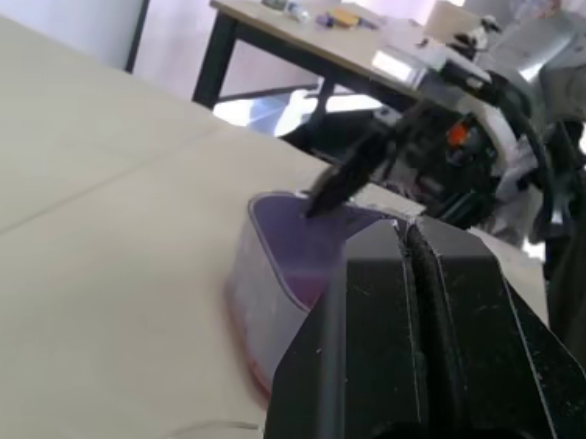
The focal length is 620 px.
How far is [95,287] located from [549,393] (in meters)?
0.362

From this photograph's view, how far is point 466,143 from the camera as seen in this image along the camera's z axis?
0.320 m

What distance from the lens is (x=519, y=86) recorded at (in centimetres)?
33.1

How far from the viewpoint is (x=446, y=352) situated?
63mm

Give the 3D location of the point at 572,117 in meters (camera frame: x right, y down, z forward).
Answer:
(0.167, -0.061, 0.349)

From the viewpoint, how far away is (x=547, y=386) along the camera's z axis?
0.061m

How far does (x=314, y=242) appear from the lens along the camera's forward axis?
0.422 m

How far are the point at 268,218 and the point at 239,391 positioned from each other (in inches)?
4.38

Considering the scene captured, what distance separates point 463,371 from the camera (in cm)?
6.0

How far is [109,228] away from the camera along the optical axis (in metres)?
0.450

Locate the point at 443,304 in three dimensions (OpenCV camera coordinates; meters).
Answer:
(0.017, 0.010, 0.068)

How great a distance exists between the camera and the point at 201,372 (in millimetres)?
352

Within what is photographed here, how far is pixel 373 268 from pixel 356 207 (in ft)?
1.103

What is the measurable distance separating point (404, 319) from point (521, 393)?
14 mm

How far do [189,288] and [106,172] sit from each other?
0.162 metres

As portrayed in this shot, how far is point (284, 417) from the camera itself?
64 millimetres

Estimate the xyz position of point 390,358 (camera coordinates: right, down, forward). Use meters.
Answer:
(0.010, 0.014, 0.062)
